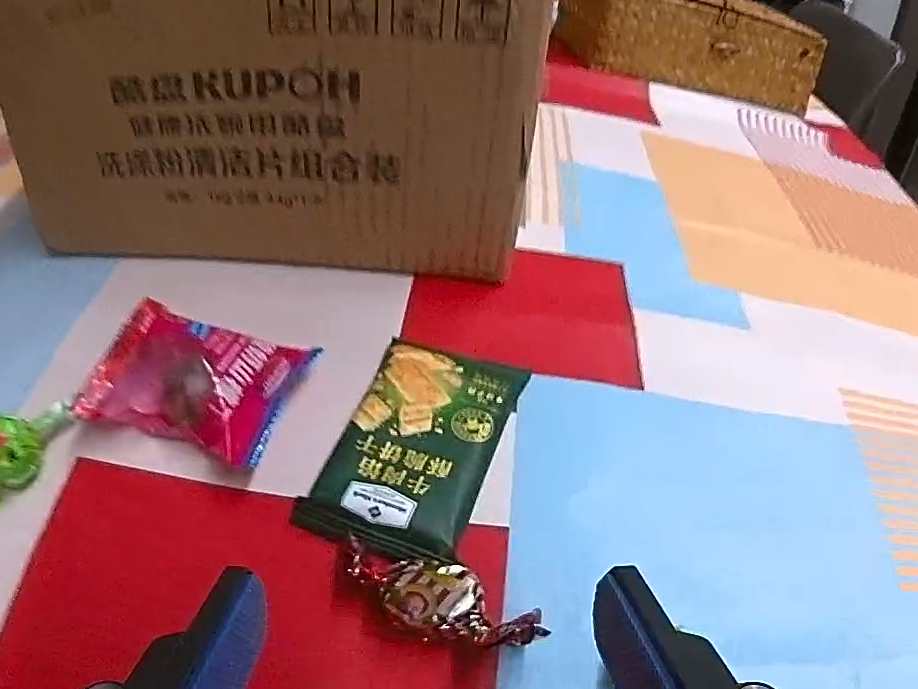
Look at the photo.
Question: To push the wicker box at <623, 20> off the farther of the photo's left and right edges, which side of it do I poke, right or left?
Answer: Right

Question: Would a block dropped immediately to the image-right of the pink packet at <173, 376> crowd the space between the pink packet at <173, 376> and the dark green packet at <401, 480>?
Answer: Yes

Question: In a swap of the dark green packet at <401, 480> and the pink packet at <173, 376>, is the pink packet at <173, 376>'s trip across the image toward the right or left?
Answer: Right

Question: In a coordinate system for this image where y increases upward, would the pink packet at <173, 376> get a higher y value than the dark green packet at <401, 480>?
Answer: Yes

